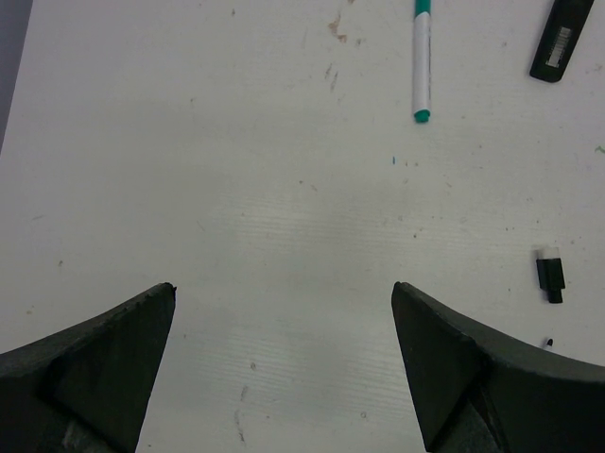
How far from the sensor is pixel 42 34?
13.84 inches

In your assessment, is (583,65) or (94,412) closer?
(94,412)

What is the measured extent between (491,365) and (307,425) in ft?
0.813

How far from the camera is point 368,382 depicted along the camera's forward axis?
0.284 metres

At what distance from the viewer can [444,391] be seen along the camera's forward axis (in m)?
0.097

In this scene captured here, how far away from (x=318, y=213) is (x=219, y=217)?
3.28 inches

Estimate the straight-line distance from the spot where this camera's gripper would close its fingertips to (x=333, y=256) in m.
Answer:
0.153

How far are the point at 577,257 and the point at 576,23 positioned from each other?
18.4cm

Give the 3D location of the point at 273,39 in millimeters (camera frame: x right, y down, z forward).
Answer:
(-31, -170, 326)

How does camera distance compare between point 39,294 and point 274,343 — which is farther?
point 39,294

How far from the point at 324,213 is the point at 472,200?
0.118 m

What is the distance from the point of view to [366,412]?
28.2cm

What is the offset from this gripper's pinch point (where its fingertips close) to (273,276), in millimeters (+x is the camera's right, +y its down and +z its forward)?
(-20, 14, 153)

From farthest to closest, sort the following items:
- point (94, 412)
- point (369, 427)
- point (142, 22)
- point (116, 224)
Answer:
1. point (142, 22)
2. point (116, 224)
3. point (369, 427)
4. point (94, 412)

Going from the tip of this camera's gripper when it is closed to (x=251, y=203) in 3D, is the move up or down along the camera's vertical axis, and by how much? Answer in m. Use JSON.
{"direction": "up", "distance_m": 0.046}

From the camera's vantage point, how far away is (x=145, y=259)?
1.033 ft

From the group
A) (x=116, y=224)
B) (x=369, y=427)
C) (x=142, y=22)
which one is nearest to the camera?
(x=369, y=427)

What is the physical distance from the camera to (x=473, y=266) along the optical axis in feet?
0.938

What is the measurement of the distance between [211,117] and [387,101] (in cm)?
15.2

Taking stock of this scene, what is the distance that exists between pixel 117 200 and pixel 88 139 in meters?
0.066

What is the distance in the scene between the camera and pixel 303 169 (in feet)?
1.014

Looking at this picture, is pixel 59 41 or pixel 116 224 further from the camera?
pixel 59 41

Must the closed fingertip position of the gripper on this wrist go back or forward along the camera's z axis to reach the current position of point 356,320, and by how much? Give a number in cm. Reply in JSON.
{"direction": "forward", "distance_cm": 14.2}

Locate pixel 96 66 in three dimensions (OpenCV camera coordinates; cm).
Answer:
(-19.8, -15.3, 34.1)

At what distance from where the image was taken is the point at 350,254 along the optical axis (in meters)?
0.297

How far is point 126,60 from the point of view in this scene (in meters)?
0.339

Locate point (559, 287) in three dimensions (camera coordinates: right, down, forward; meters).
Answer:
(0.184, 0.043, 0.267)
